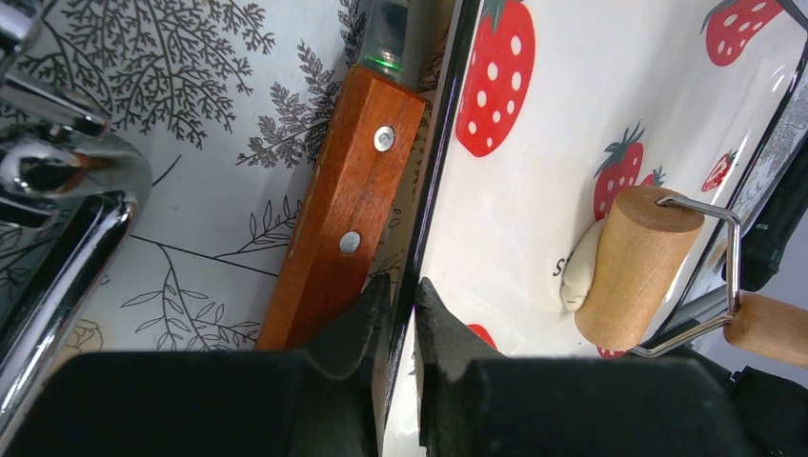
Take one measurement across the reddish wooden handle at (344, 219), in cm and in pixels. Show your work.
Real span: about 2.5 cm
Opposite edges: (304, 206), (381, 232)
Span in pixels = sqrt((381 - 304)^2 + (232 - 206)^2) = 81 px
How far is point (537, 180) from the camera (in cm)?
18.9
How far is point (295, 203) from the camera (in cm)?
11.7
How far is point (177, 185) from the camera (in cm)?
9.6
